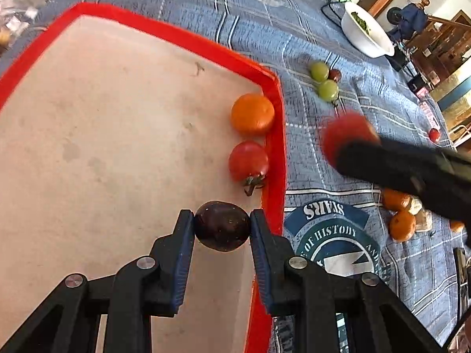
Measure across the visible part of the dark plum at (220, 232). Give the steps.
Real span ≈ 2.3 cm
Edges: (217, 250), (226, 202)
Span in the image = √((226 - 217)² + (250 - 202)²) = 49 px
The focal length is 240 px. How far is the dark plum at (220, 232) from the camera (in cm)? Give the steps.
Depth = focal length × real span / span in the image = 240 × 2.3 / 49 = 11.3 cm
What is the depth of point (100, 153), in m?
0.145
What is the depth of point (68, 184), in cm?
12.8
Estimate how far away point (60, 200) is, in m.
0.122
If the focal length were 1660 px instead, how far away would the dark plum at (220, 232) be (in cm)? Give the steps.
Depth = focal length × real span / span in the image = 1660 × 2.3 / 49 = 77.9 cm
